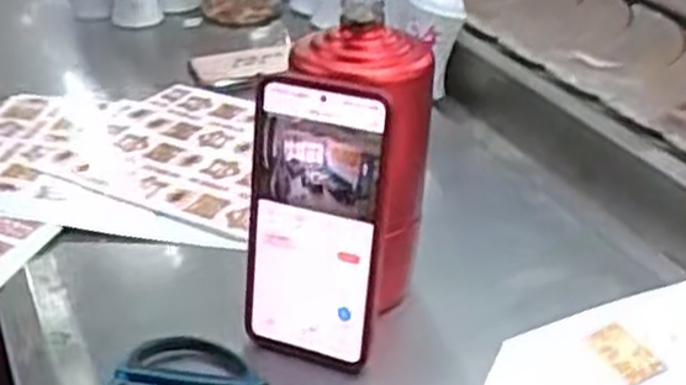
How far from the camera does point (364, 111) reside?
1.580 ft

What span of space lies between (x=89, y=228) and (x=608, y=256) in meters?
0.389

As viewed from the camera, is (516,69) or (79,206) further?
(516,69)

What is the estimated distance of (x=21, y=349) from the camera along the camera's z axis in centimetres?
53.8

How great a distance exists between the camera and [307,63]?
516 millimetres

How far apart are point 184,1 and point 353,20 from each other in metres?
0.658

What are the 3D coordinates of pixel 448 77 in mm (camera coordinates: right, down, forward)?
(109, -120, 933)

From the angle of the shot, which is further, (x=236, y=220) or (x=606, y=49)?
(x=606, y=49)

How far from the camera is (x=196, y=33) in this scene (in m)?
1.073

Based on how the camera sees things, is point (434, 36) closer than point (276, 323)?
No

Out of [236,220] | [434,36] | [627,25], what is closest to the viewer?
[236,220]

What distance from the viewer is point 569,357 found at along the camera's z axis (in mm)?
490

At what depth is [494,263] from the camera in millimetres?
634

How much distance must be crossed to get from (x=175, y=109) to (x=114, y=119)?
0.196ft

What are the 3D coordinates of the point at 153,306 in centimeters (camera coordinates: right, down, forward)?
(-13.6, 8.2, 63.3)

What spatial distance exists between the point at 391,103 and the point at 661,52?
588 mm

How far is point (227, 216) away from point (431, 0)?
34.7cm

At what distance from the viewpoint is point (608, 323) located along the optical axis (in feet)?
1.686

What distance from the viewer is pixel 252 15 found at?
3.619 feet

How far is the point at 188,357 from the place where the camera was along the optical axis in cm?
52.9

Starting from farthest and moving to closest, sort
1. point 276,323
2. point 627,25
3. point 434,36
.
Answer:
point 627,25 → point 434,36 → point 276,323

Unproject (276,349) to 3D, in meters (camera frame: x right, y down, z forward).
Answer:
(-0.041, 0.097, 0.548)

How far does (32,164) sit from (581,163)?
0.466 meters
